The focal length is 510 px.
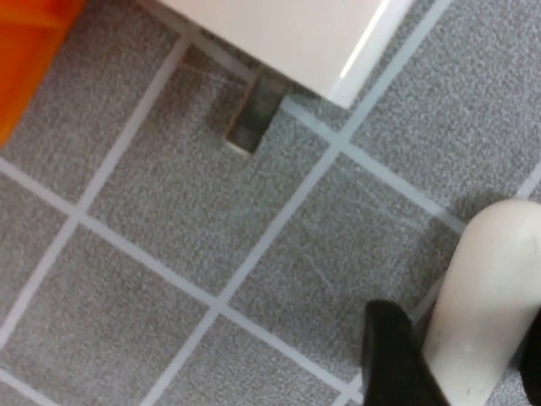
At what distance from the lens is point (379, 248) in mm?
130

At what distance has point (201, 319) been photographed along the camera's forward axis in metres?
0.138

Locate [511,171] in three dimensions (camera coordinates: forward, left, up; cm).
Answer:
(12.3, -5.8, 0.9)

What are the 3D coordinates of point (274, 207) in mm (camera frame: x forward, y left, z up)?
(129, -2, 1)

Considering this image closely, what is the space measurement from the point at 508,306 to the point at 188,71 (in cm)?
9.0

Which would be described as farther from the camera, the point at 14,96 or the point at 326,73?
the point at 14,96

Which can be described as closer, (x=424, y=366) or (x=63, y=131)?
(x=424, y=366)

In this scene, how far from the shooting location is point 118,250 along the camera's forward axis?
135mm

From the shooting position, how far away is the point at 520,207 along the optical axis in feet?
0.379

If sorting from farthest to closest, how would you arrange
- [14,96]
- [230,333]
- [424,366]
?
[230,333], [14,96], [424,366]

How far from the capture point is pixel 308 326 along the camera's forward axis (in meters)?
0.136

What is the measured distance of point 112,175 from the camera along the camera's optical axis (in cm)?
13.0

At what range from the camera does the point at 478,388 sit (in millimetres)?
119

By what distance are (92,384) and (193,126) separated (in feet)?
0.259

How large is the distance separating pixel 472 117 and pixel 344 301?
5.5cm

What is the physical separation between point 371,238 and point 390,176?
0.016 meters

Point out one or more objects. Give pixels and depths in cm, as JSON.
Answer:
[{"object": "handle", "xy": [482, 287], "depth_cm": 11.4}]

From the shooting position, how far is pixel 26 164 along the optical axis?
0.131 meters
